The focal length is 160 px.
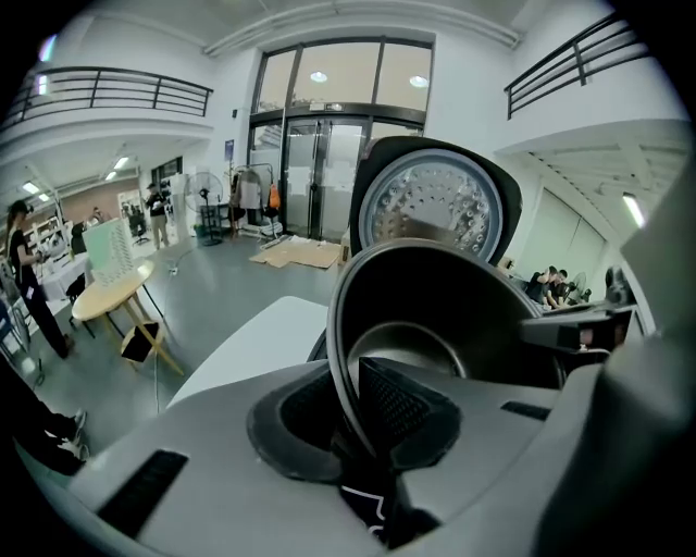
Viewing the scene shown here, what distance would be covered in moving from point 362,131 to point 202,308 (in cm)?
345.6

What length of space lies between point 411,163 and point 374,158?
51mm

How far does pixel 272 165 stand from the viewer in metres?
2.768

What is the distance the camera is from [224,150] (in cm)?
241.3

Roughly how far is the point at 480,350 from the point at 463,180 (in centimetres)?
23.6

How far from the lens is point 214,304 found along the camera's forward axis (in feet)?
4.798

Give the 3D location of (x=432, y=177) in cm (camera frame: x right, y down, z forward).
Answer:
(11.7, -14.2, 19.6)

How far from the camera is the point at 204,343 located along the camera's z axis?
3.529 feet

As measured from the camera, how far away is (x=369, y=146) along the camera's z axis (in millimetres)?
186

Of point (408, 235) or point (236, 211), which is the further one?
point (236, 211)

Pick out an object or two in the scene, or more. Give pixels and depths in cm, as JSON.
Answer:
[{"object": "pot", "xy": [458, 317], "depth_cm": 19.8}]

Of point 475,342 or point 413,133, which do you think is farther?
point 413,133

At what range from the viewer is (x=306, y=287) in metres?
1.969

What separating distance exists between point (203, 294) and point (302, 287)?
119.5cm

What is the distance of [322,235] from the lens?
3.319 meters

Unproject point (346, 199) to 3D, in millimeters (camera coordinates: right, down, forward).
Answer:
(-50, -1464, 2879)

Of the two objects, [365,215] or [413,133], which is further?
[413,133]

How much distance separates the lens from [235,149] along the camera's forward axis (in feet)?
7.893
